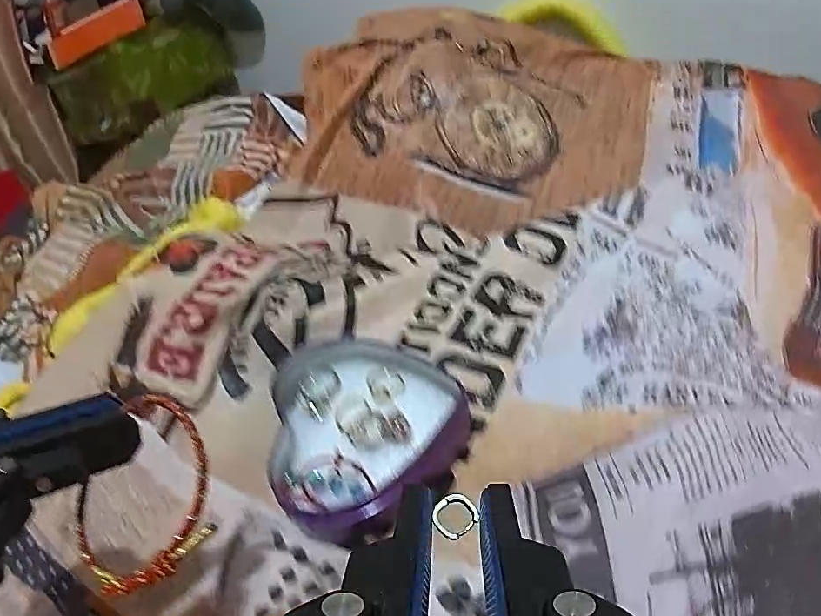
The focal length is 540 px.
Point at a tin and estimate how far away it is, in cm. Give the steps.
Pixel: (414, 443)
Endpoints: (273, 492), (430, 362)
Apparent span = √((430 - 273)² + (492 - 362)²) = 204 px
True span ≈ 9.7 cm
Distance = focal length · true span / apparent span = 540 · 9.7 / 204 = 25.7 cm
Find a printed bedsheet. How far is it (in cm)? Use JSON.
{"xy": [766, 405], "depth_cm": 23.9}
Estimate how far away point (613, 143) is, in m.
0.519
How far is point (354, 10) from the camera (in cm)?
123.4
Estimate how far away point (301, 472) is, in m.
0.241
